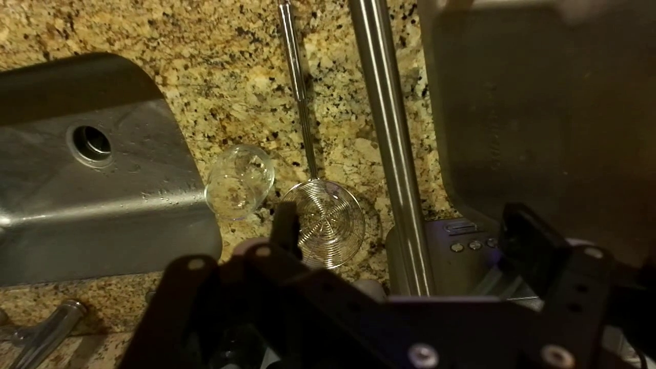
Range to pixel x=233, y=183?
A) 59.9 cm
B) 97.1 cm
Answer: A) 59.9 cm
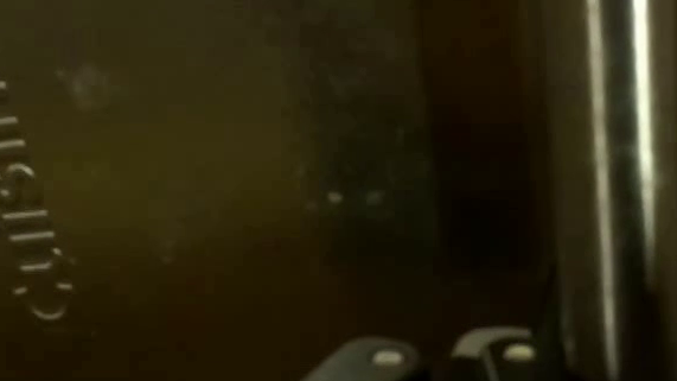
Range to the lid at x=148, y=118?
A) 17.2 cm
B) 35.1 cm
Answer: A) 17.2 cm
